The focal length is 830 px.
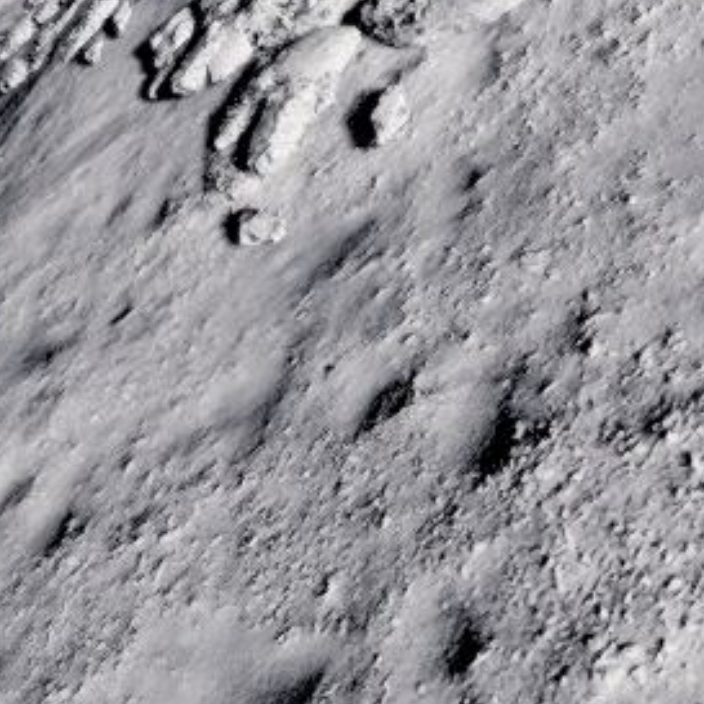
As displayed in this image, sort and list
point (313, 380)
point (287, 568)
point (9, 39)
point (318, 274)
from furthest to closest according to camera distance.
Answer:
point (9, 39) > point (318, 274) > point (313, 380) > point (287, 568)

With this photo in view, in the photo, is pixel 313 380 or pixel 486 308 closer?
pixel 486 308

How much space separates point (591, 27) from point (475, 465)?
174 inches

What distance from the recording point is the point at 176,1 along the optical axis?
13.2m

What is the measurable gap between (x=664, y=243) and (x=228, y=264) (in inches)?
173

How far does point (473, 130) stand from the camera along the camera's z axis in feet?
25.4

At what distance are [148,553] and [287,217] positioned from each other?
148 inches

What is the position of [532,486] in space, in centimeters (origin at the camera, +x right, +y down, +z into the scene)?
(110, 84, 517)

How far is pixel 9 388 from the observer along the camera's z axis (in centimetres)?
931

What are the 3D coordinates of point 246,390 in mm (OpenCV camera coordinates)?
(-946, 348, 7149)

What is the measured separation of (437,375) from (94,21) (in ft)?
38.3

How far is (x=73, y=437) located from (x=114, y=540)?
1.68m

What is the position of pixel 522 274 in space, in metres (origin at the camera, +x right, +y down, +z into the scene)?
(1.25, -0.57, 6.33)

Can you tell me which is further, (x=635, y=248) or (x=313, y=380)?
(x=313, y=380)

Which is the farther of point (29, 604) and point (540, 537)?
point (29, 604)

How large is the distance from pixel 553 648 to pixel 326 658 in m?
1.45

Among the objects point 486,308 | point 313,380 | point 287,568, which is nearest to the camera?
point 287,568

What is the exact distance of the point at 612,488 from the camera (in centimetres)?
489

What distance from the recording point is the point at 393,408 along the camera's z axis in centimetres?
617

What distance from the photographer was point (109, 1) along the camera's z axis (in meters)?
14.7

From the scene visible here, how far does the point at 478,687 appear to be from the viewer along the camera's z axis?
4.56 m

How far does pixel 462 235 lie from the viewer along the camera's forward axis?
6.96 m

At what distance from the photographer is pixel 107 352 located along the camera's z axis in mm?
8770
